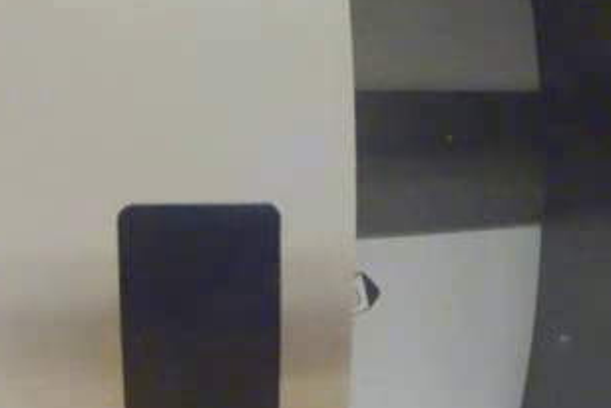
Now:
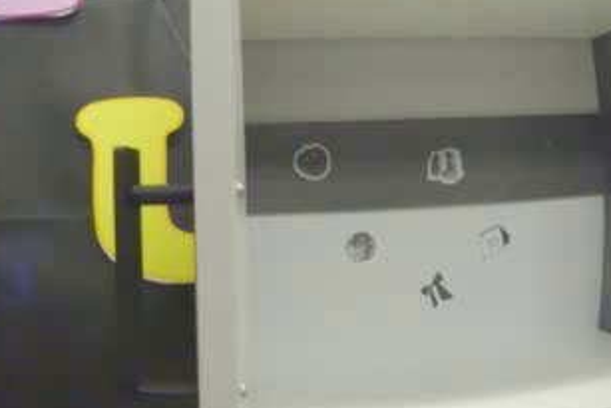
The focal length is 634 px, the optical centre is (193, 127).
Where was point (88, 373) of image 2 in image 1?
out of view
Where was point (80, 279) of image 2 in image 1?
out of view
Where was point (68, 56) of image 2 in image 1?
out of view
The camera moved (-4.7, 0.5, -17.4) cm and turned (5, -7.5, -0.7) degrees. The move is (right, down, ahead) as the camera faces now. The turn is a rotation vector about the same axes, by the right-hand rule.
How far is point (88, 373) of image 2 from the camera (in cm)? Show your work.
Same point in image 1: out of view, so can't triangulate
Depth ~ 91.9 cm
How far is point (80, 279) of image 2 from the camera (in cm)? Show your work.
Same point in image 1: out of view, so can't triangulate
Depth ~ 92.9 cm
